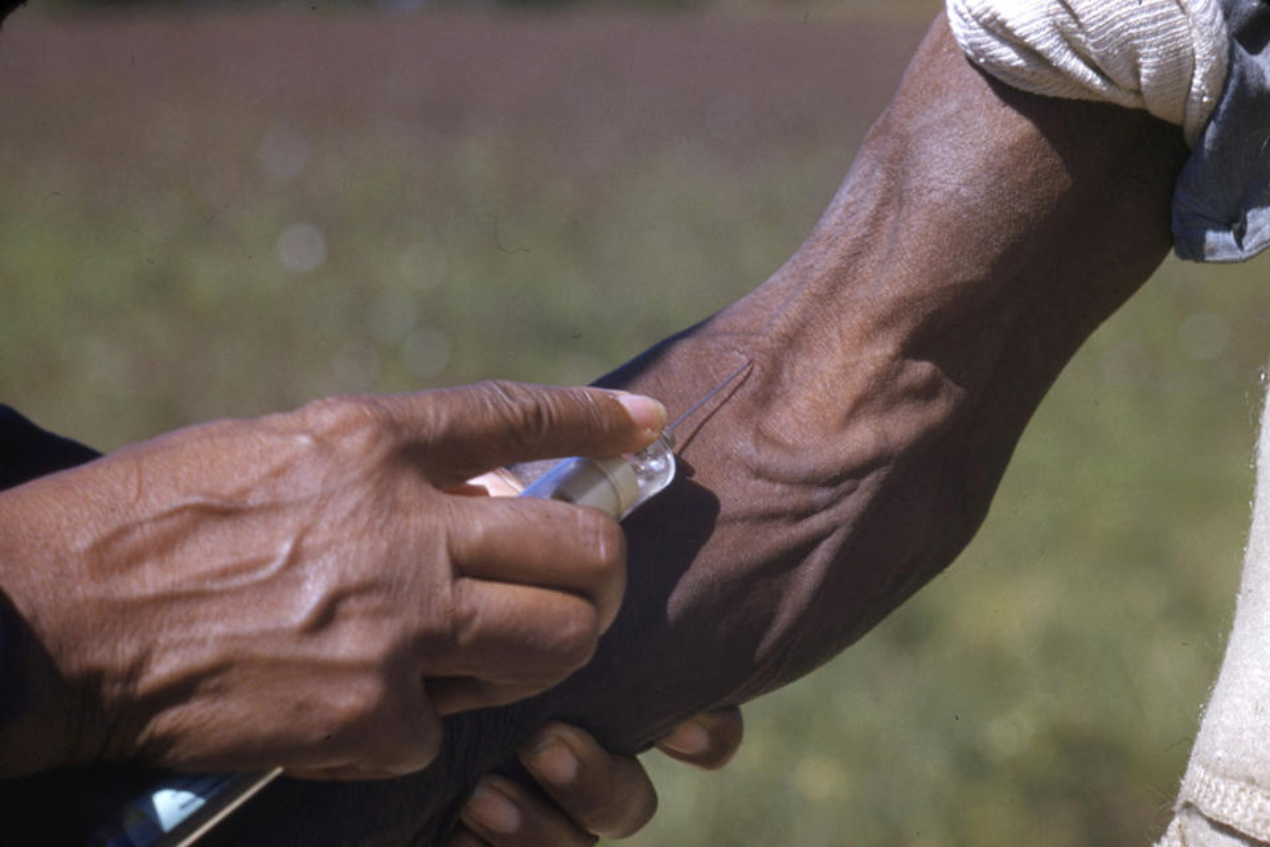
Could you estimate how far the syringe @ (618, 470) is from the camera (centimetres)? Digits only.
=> 52.8
